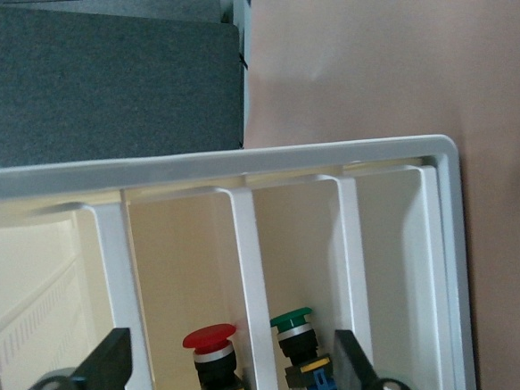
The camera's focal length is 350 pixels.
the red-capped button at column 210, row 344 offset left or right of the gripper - left by 0.8 inches
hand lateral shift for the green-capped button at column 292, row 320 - right by 1.5 inches
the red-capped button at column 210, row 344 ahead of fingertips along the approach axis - 2.7 inches
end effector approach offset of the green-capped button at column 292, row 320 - 4.0 inches
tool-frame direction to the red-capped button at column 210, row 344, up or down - down
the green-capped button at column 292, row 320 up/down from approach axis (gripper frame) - down by 1.0 inches
